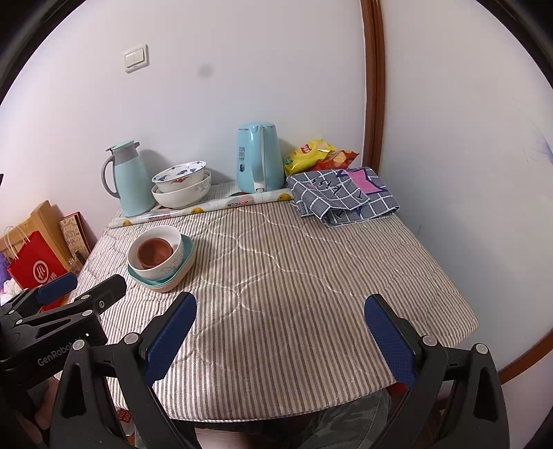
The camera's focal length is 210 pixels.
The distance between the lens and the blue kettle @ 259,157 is 50.4 centimeters.
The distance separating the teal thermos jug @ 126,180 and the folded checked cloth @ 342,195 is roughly 63.8 centimeters.
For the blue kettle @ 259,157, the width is 12.9 centimeters.
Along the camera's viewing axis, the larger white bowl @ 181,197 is 53.2 centimeters out.
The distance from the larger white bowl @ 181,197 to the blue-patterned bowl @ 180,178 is 5.3 centimeters.
